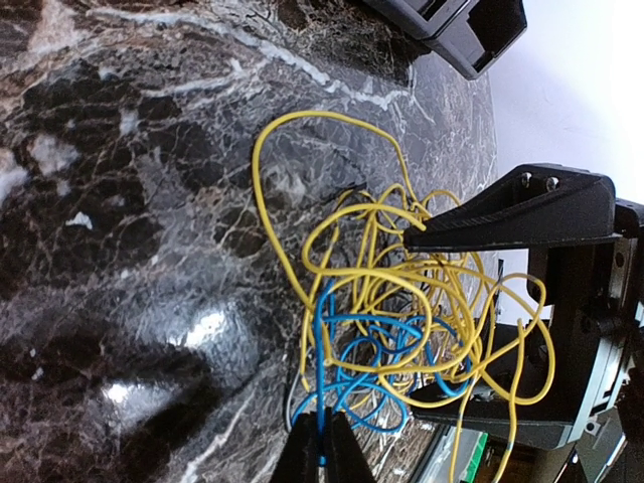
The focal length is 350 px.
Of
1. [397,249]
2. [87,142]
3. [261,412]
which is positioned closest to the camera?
[87,142]

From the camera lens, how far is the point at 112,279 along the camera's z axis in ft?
0.230

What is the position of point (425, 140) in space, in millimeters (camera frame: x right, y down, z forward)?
(76, -70, 222)

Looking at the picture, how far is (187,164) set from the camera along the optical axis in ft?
0.277

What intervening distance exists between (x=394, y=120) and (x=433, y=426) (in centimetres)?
31.0

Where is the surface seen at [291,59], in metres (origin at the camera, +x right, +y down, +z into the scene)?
(-0.008, -0.065, 0.112)

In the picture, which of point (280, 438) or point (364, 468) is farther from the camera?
point (280, 438)

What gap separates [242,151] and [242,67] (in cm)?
2.6

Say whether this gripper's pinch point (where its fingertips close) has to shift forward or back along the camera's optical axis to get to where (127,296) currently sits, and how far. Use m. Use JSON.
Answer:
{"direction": "back", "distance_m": 0.019}

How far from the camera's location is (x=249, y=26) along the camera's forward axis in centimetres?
9.5

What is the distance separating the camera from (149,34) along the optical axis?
70mm

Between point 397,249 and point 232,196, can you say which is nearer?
point 232,196

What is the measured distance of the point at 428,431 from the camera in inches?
11.97

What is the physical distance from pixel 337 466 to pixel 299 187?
0.089 meters

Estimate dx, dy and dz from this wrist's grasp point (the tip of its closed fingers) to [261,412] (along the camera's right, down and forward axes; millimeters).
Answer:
(-21, 6, 20)

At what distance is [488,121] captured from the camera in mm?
445

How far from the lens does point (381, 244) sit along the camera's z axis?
173mm

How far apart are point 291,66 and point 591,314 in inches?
6.04

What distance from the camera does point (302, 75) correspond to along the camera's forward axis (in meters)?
0.117

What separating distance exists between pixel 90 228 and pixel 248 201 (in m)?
0.048

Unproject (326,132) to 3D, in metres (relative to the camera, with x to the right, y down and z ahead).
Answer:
(0.005, -0.044, 0.132)

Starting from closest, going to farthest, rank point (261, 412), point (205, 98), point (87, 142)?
point (87, 142)
point (205, 98)
point (261, 412)

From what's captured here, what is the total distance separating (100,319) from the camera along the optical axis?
0.223 ft

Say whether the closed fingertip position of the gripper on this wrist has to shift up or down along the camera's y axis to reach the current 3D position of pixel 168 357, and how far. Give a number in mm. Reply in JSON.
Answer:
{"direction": "up", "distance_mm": 23}

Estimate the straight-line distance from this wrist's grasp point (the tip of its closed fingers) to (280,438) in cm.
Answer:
4.1

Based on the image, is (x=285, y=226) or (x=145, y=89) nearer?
(x=145, y=89)
